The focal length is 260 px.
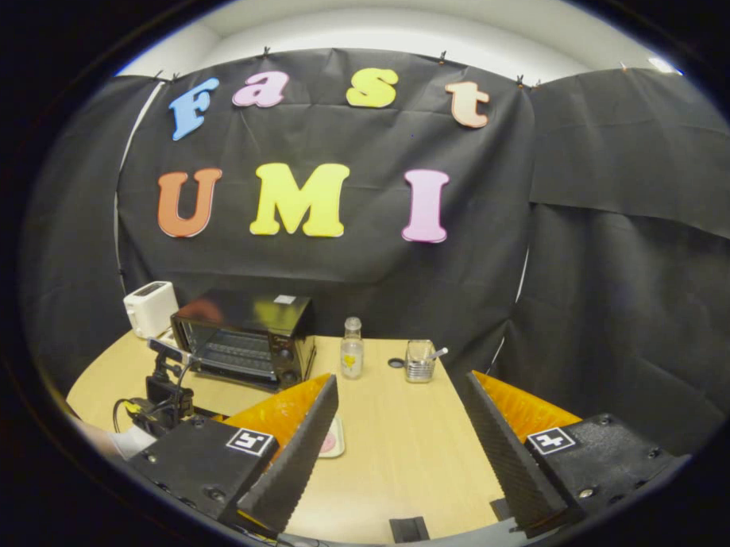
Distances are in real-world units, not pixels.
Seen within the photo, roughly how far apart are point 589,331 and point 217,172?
4.660 ft

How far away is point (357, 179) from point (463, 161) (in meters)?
0.413

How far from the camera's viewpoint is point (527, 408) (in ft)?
0.272

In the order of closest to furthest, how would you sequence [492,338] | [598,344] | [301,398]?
[301,398] < [598,344] < [492,338]

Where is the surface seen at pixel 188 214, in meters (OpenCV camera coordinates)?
(-0.700, -0.260, 0.794)

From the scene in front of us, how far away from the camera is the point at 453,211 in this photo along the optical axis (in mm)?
872

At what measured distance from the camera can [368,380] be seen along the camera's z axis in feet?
2.093

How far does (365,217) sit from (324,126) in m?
0.461

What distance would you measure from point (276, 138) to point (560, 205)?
43.32 inches

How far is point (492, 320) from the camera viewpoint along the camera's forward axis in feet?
3.112

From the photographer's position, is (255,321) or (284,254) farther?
(284,254)

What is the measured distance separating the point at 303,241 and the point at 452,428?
2.645 ft

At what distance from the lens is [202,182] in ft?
2.540

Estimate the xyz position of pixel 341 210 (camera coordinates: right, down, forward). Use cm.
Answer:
(-8.8, -25.3, 88.2)

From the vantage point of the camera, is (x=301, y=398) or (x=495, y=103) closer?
(x=301, y=398)

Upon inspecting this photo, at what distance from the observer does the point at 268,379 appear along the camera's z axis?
55.9 centimetres

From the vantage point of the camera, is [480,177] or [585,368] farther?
[480,177]

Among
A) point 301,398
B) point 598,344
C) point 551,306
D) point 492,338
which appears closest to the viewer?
point 301,398

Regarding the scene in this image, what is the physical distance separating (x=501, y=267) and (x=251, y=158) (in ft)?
3.589

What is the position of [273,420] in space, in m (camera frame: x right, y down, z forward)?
(-0.042, 0.072, 0.089)

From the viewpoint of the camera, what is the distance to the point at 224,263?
860mm

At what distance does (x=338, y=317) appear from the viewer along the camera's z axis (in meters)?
0.952

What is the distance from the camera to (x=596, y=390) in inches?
16.88
